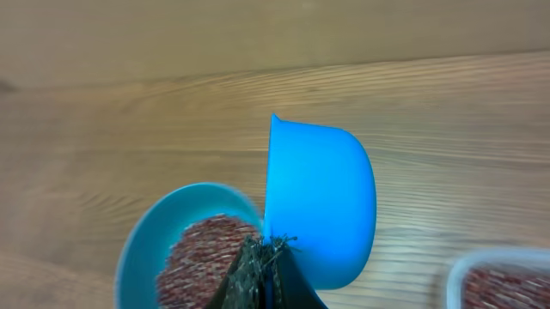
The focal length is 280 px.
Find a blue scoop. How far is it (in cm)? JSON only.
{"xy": [321, 192], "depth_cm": 10.5}
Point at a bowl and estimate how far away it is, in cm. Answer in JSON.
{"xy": [203, 200], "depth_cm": 32.2}
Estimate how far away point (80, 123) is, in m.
0.594
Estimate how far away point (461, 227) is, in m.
0.299
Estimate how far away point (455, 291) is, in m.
0.218
